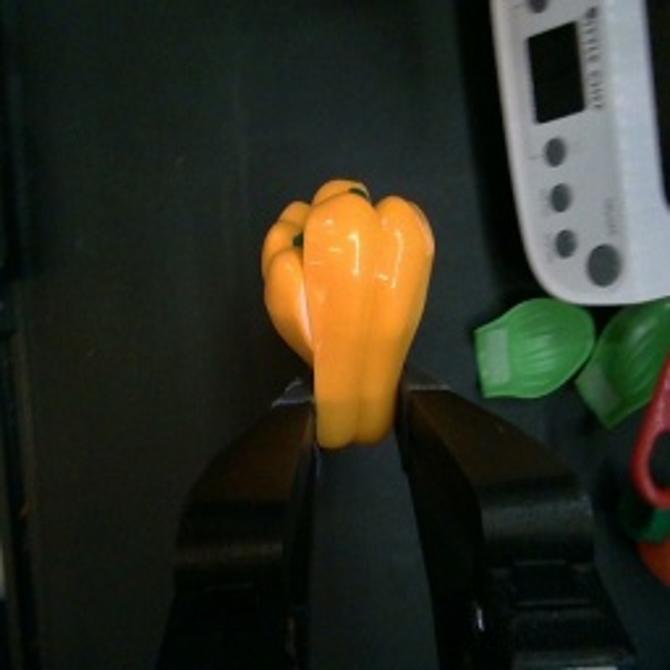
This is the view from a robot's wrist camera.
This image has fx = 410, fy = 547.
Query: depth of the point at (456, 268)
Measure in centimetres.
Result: About 19.9 centimetres.
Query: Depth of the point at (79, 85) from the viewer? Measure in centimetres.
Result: About 18.9 centimetres from the camera.
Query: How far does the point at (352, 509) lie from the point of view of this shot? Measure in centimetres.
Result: Somewhere near 19.6 centimetres.
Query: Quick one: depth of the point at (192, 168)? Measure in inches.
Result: I'd estimate 7.6 inches.
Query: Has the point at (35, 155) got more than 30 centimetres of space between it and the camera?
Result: No
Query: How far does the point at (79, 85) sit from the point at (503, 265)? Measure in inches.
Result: Around 8.3 inches.
